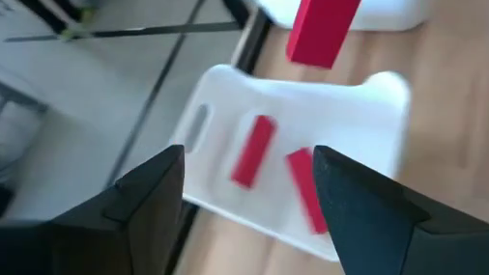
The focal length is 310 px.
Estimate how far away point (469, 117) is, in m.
0.258
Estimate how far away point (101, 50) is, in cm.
281.8
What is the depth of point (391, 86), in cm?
22.7
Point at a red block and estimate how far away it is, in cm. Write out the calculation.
Pixel: (299, 158)
Opposite edges: (297, 151), (324, 232)
Apparent size = √((324 - 297)² + (232 - 151)²) = 85 px
Physical size ≈ 7.6 cm
Distance = focal length × physical size / apparent size = 310 × 7.6 / 85 = 27.7 cm
